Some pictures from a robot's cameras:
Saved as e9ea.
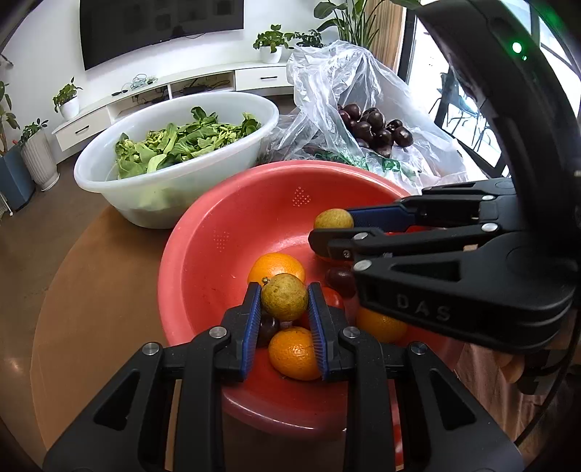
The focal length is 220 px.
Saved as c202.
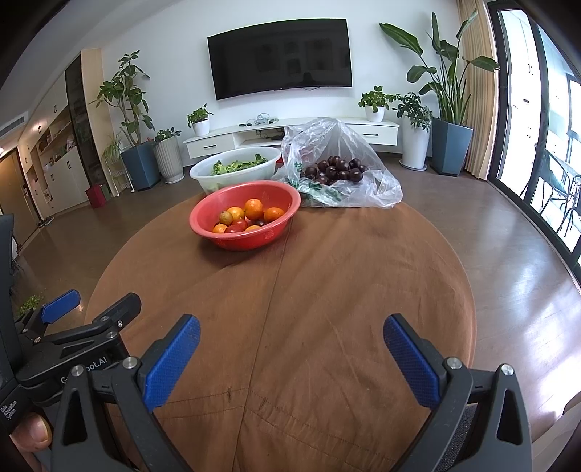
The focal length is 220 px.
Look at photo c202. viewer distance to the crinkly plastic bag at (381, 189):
35.5 cm
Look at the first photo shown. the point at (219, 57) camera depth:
141.4 cm
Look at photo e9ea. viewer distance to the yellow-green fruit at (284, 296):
10.4 cm
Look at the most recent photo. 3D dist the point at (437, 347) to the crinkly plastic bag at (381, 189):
26.9 cm
